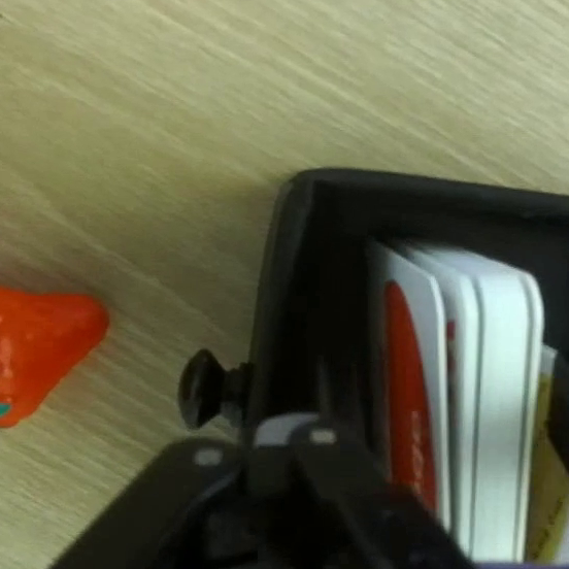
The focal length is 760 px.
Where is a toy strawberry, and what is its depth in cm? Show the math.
Location: (14, 336)
Edges: (8, 426), (21, 291)
Span in pixels = sqrt((21 - 8)^2 + (426 - 291)^2) = 136 px
Actual span: about 4.0 cm
Distance = focal length * actual span / span in pixels = 760 * 4.0 / 136 = 22.4 cm
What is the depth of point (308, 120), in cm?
24.9
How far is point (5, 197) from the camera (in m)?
0.249
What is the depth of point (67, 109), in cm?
24.5
